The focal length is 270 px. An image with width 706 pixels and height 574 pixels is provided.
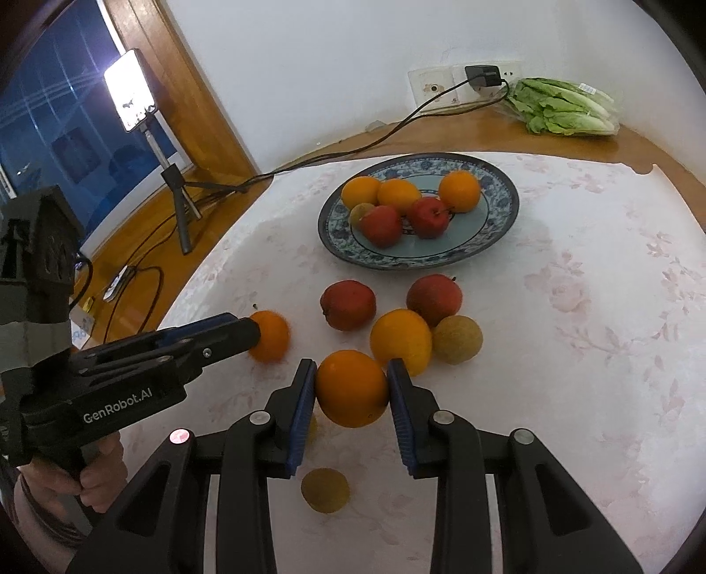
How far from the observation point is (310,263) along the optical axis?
232 millimetres

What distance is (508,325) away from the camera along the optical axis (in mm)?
142

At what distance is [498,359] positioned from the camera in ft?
0.436

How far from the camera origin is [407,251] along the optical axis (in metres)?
0.198

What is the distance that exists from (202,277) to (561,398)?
350 millimetres

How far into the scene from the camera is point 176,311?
261mm

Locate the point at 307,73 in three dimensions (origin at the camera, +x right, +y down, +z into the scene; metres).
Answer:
(-0.083, -0.380, 0.343)

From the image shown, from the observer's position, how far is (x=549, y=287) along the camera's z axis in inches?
5.71

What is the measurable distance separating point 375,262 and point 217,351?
0.397 feet

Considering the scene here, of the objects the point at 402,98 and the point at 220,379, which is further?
the point at 402,98

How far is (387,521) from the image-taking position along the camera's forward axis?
98mm

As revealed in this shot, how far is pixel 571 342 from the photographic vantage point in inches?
4.70

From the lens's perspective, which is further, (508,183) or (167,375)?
(508,183)

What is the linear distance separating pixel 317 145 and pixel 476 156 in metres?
0.302

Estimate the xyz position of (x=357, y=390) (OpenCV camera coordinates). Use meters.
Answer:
(0.001, 0.037, 0.101)

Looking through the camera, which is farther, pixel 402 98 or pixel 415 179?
pixel 402 98

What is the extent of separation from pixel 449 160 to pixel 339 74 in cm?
29.4

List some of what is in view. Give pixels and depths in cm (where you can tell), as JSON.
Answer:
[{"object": "blue patterned plate", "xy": [423, 265], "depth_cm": 17.4}, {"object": "brown round fruit", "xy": [456, 339], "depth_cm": 12.7}, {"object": "black cable", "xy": [396, 127]}, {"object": "small brown fruit", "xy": [324, 489], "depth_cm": 10.3}, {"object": "tripod", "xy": [130, 95]}]
